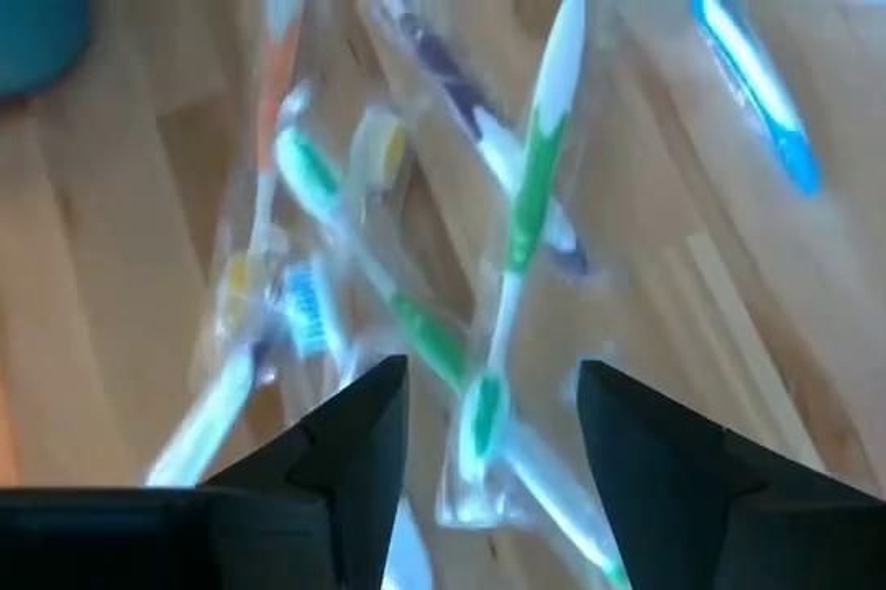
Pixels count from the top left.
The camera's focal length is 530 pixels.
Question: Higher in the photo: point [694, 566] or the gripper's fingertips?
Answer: the gripper's fingertips

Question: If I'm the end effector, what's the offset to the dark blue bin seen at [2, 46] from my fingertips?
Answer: left 15.8 centimetres / up 7.5 centimetres / forward 9.6 centimetres

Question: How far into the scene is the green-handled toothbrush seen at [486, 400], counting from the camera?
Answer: 15.8 centimetres

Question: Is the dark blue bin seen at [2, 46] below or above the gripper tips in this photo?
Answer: above

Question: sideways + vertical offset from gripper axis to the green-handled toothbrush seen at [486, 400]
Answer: right 0.1 centimetres / down 2.7 centimetres

